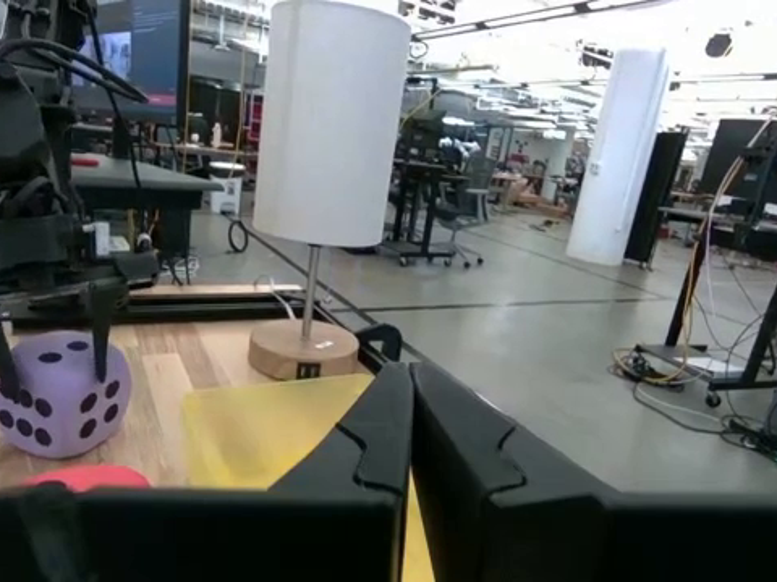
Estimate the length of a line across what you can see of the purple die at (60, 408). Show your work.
Physical size ≈ 10.8 cm
Edges: (60, 332), (60, 458)
Size in the image = 458 − 332 = 126 px
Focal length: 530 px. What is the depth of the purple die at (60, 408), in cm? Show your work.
Depth = focal length × physical size ÷ size in the image = 530 × 10.8 ÷ 126 = 45.4 cm
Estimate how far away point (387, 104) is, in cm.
55.7
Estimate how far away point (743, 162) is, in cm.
274.4
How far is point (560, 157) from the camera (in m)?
6.058
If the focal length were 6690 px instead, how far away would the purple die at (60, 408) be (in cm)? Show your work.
Depth = focal length × physical size ÷ size in the image = 6690 × 10.8 ÷ 126 = 573.4 cm
